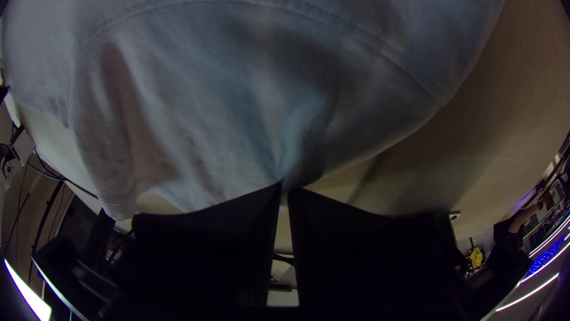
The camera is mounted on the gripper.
Question: Distance of point (327, 163) relative to the t-shirt at (225, 96)?
Answer: 5 cm

Question: How far into the scene is point (196, 122), counting from the camera?
Answer: 8 cm

Question: Nearer to camera: point (327, 163), or point (451, 81)?
Answer: Point (451, 81)

